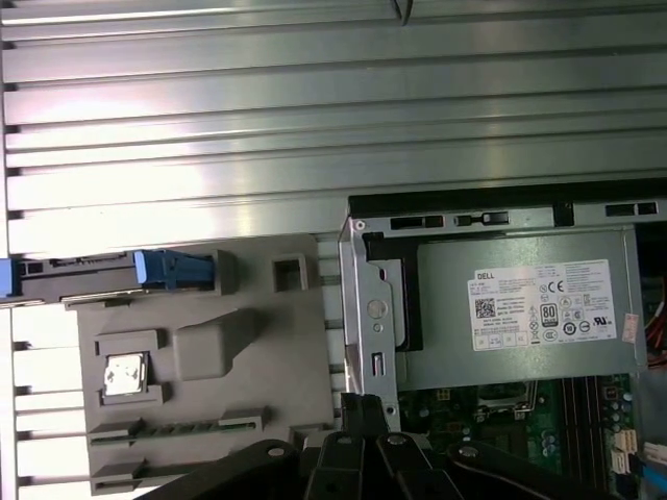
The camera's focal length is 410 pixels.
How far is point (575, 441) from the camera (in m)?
0.351
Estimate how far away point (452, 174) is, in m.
0.382
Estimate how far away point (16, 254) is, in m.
0.375
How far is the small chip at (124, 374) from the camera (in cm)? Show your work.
True span ≈ 3.5 cm
Opposite edges: (104, 374), (145, 374)
Span in the image = 145 - 104 = 41 px
Depth = focal length · true span / span in the image = 410 · 3.5 / 41 = 35.0 cm
